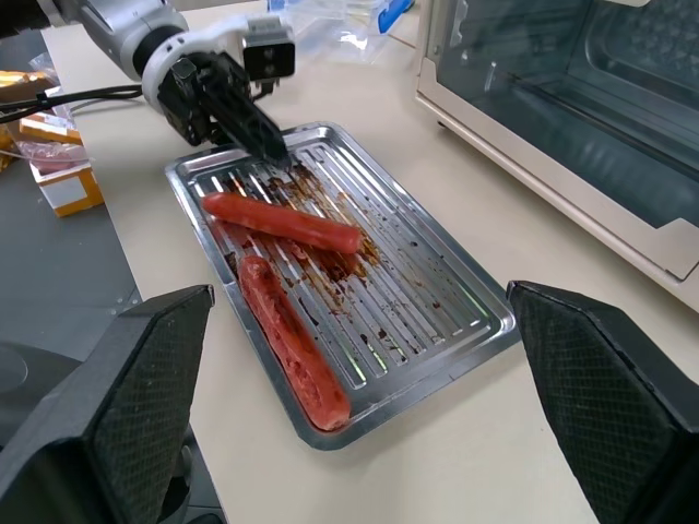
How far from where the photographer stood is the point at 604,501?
68 millimetres

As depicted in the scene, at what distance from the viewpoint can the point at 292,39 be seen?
12.85 inches

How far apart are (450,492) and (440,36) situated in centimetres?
34.1

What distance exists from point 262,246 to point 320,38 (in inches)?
14.52

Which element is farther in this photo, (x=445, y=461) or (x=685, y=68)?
(x=685, y=68)

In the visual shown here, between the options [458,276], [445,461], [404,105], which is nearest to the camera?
[445,461]

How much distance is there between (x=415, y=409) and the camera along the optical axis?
0.704 feet

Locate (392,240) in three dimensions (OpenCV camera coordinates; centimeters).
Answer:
(3.4, -1.4, 30.1)

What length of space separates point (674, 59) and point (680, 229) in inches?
8.05

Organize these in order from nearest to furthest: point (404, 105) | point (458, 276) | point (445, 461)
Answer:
point (445, 461)
point (458, 276)
point (404, 105)

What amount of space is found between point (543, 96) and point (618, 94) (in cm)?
6.5

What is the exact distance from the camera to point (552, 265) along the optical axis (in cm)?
28.6

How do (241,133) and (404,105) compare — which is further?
(404,105)

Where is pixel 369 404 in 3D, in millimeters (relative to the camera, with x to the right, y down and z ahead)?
(13, 71, 212)

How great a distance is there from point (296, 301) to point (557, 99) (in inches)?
13.45

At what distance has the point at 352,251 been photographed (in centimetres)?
27.6

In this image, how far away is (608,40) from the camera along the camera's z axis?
383mm

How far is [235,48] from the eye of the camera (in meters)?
0.310

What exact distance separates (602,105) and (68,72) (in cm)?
55.5

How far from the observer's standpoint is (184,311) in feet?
0.281

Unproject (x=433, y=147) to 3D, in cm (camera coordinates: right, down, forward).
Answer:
(8.1, -10.3, 39.0)

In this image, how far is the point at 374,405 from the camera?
21.1cm
